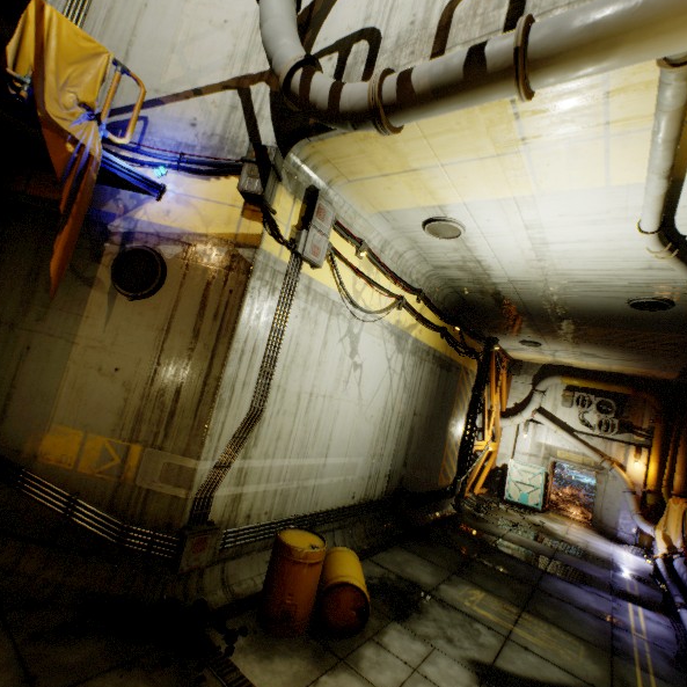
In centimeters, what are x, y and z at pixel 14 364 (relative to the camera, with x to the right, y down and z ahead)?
(-494, 31, 561)

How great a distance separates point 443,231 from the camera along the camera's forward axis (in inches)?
295

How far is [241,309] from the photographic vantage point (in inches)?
222

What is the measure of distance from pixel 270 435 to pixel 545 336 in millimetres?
11687

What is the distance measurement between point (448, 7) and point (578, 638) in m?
10.5

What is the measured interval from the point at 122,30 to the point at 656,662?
48.2ft

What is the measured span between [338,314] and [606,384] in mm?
15661

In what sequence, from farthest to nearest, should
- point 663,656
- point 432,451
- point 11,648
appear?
point 432,451
point 663,656
point 11,648

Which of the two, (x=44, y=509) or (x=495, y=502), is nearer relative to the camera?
(x=44, y=509)

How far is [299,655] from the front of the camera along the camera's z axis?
16.2 feet

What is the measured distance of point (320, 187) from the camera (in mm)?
6593

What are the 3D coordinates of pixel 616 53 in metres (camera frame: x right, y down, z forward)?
(2.14, -2.26, 2.87)

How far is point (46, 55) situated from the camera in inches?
186

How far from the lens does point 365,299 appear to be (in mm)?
8198

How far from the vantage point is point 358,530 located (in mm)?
9090

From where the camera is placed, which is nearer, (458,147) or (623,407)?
(458,147)

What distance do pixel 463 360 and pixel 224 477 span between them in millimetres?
10226

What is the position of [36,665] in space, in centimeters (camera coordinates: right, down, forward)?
(-323, 339, 393)

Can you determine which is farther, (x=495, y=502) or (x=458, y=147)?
(x=495, y=502)

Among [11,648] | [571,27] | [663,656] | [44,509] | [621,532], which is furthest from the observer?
[621,532]

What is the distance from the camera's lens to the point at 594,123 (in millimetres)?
4207

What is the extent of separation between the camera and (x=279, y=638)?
515 centimetres

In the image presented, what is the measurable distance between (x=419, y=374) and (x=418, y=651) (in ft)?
21.5
